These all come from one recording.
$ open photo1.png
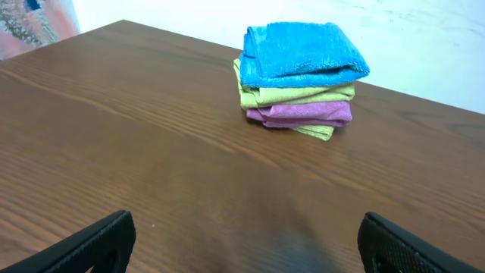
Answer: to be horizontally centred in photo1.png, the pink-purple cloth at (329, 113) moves left.
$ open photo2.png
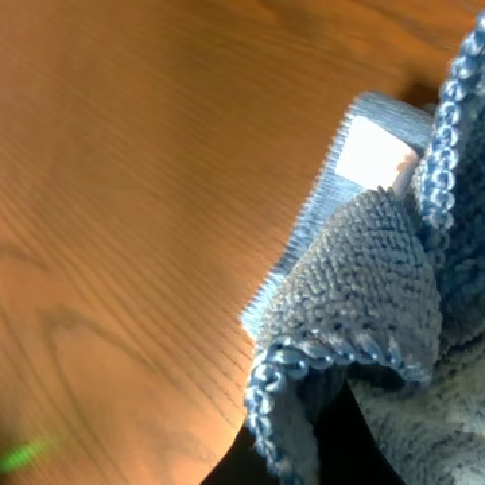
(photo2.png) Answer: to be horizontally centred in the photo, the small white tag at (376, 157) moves left.
